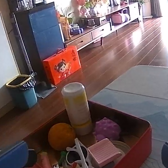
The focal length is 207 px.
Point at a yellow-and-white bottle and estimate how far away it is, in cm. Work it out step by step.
Position in the image: (76, 108)
Endpoints: (66, 112), (88, 106)
Span in pixels = sqrt((88 - 66)**2 + (112 - 106)**2) = 23 px
Physical span ~ 4.4 cm
Distance = focal length * physical span / span in pixels = 207 * 4.4 / 23 = 39.6 cm
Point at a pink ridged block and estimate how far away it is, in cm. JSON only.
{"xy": [103, 151], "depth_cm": 32.3}
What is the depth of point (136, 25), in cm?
419.7
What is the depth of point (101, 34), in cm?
319.1
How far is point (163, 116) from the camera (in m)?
0.451
